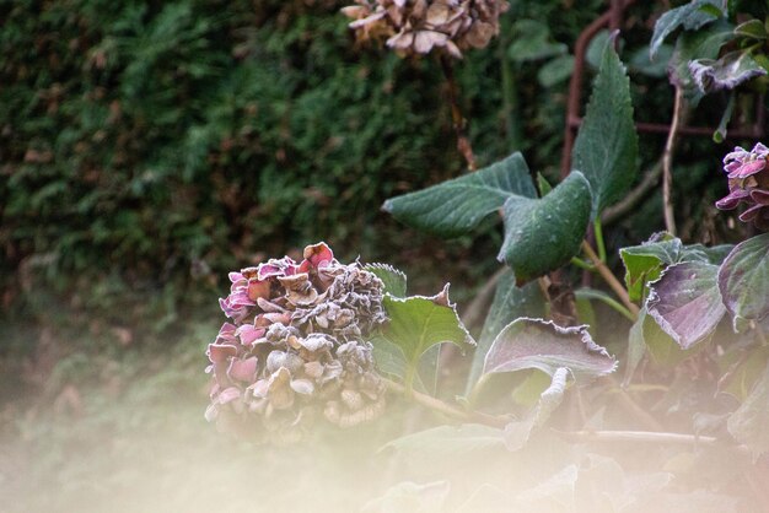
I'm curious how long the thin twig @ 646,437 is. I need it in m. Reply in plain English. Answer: Tip to tip, the thin twig @ 646,437 measures about 0.143 m.
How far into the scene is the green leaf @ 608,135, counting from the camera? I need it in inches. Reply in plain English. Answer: Seen from the camera, the green leaf @ 608,135 lies at a depth of 44.3 in.
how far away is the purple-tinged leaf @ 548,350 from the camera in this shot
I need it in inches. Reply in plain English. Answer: The distance from the camera to the purple-tinged leaf @ 548,350 is 36.5 in.
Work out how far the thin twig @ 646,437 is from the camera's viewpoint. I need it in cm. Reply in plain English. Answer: The z-distance from the camera to the thin twig @ 646,437 is 99.4 cm.
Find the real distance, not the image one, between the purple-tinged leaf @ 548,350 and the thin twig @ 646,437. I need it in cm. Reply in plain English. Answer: The direct distance between the purple-tinged leaf @ 548,350 and the thin twig @ 646,437 works out to 12.4 cm.
